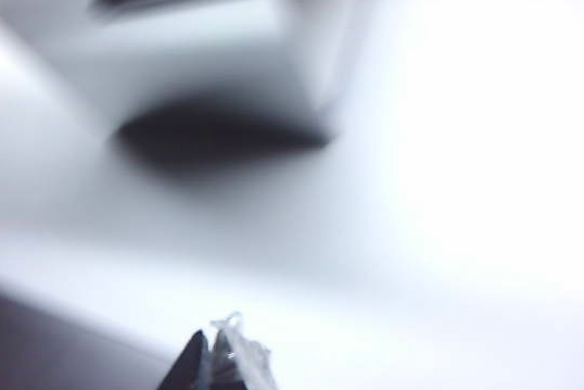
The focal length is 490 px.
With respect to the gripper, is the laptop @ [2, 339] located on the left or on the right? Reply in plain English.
For the laptop @ [2, 339], it's left.
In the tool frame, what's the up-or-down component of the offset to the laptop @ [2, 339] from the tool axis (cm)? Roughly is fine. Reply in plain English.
It's 22 centimeters down.
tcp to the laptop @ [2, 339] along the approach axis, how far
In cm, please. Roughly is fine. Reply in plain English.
About 16 centimeters.
